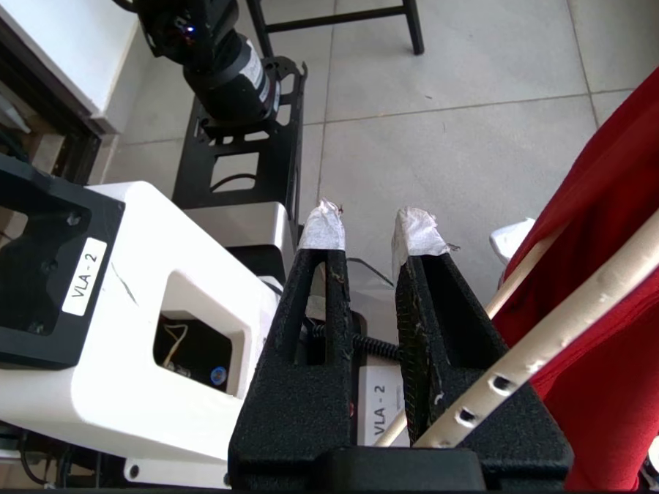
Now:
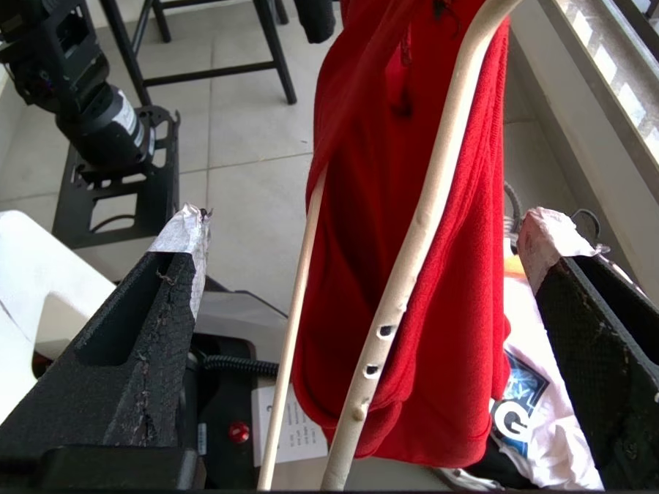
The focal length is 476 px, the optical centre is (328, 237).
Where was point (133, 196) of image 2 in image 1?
[255, 155]
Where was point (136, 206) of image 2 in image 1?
[257, 166]
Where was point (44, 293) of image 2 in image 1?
[167, 273]
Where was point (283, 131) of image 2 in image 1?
[407, 84]
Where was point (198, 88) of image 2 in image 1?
[320, 34]
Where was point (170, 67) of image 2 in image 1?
[292, 12]
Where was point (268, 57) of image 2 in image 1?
[397, 1]
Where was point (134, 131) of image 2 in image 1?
[260, 85]
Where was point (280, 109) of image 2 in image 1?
[405, 60]
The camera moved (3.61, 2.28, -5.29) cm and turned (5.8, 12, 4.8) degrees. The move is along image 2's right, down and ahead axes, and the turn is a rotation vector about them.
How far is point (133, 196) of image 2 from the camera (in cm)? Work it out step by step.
Same point in image 1: (255, 155)
Lens distortion: small
With the camera's turn undone = (255, 155) rotated by (-5.8, -12, -4.8) degrees = (145, 212)
Disparity in y = 212 - 196 = 16 px
Pixels from centre = 212 - 237 = -25 px
Depth = (focal length * move down - pixels from centre * move ahead) / disparity = (476 * 2.28 - (-25) * (-5.29)) / 16 = (1085.28 - 132.25) / 16 = 953.03 / 16 = 59.6 cm
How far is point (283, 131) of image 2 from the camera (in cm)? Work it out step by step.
Same point in image 1: (407, 84)
Lens distortion: small
With the camera's turn undone = (407, 84) rotated by (-5.8, -12, -4.8) degrees = (295, 135)
Disparity in x = 295 - 283 = 12 px
Pixels from centre = 295 - 328 = -33 px
Depth = (focal length * move right - pixels from centre * move ahead) / disparity = (476 * 3.61 - (-33) * (-5.29)) / 12 = (1718.36 - 174.57) / 12 = 1543.79 / 12 = 128.6 cm
